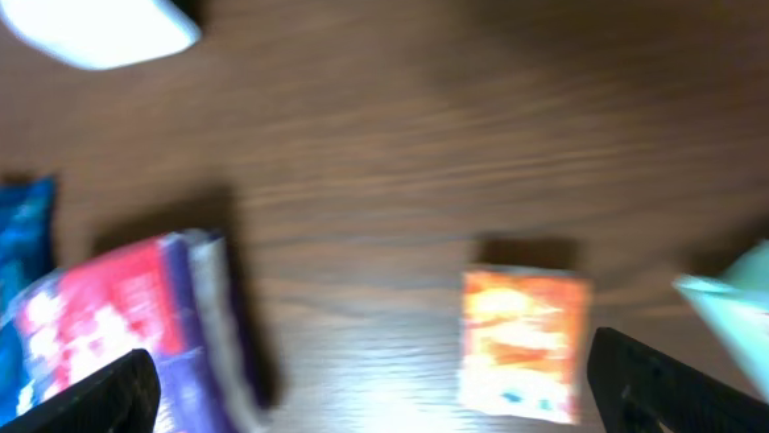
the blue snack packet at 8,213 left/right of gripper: left
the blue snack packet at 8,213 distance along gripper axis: 19.2 centimetres
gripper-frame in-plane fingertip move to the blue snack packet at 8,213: left by 24.2 centimetres; down by 4.6 centimetres
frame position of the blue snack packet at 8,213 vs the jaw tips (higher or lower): higher
